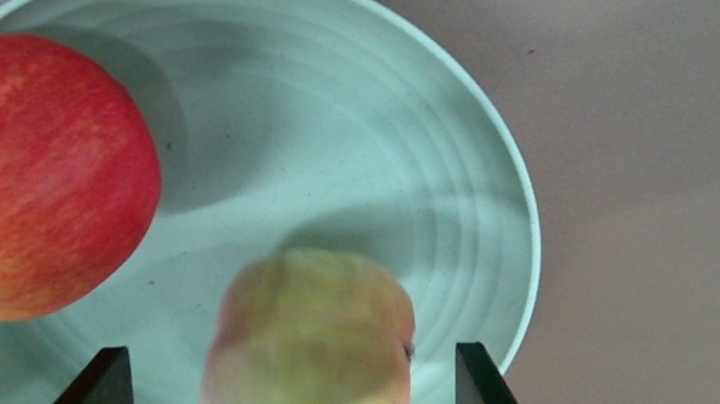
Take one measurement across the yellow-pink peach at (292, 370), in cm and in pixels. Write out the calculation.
Physical span ≈ 6.6 cm
Edge pixels: (206, 360), (409, 385)
Span in pixels = sqrt((409 - 206)^2 + (385 - 360)^2) = 205 px
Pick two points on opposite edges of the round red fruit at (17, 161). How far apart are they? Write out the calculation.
Physical span ≈ 7.7 cm
Edge pixels: (17, 34), (17, 319)
Span in pixels = 319 - 34 = 285 px
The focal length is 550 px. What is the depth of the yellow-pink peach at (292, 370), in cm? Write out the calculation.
Depth = focal length * physical span / span in pixels = 550 * 6.6 / 205 = 17.7 cm
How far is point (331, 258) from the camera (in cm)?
20.8
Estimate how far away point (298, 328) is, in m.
0.173
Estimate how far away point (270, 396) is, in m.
0.164
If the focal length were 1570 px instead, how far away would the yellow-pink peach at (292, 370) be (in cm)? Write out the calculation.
Depth = focal length * physical span / span in pixels = 1570 * 6.6 / 205 = 50.5 cm
